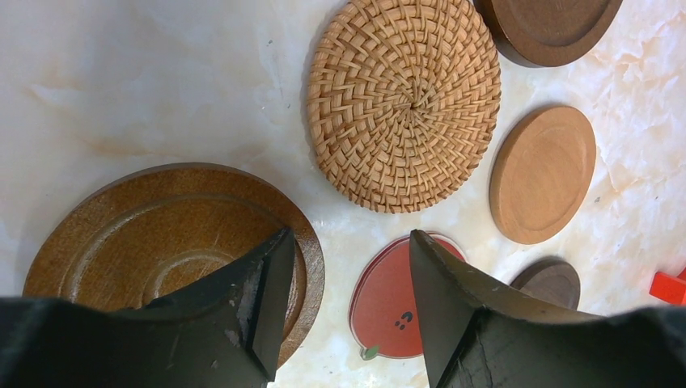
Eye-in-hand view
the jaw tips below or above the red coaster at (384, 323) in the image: above
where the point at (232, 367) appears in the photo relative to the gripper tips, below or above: below
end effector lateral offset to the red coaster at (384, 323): 2.1 cm right
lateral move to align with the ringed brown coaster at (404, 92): 2.5 cm right
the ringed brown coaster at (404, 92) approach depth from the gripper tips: 5.8 cm
